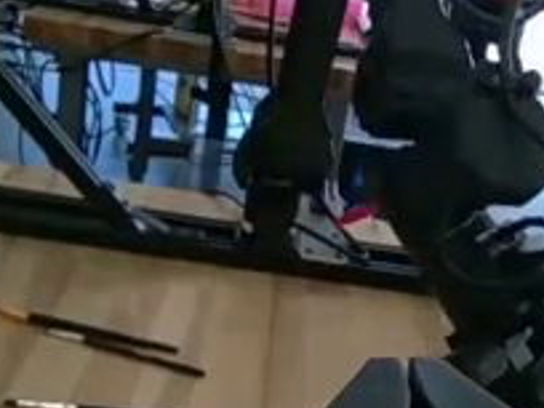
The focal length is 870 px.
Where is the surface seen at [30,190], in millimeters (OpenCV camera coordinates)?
(-252, -13, 940)

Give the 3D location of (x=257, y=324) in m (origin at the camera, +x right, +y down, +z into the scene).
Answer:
(-0.011, 0.107, 0.773)

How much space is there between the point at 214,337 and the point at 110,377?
108 millimetres

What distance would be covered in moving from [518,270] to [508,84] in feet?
0.347

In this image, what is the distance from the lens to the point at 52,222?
86.7 cm

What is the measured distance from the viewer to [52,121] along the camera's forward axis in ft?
2.740

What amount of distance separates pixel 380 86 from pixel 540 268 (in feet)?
0.464

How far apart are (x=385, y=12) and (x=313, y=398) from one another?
30.4 centimetres

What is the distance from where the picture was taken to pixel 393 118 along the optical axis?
0.506m

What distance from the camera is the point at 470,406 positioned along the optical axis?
8.8 cm

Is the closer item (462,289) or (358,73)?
(462,289)

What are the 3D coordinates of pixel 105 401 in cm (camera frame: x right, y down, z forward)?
(-12.0, 14.4, 63.5)

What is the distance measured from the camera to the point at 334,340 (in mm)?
767

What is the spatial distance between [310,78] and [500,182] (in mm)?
336

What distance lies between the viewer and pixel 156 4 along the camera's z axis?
188.7 cm

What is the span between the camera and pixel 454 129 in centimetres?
48.4

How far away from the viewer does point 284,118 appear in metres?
0.806

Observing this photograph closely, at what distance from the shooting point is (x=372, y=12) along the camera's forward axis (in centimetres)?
55.8

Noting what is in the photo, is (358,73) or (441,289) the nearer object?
(441,289)

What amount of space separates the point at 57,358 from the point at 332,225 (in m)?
0.344
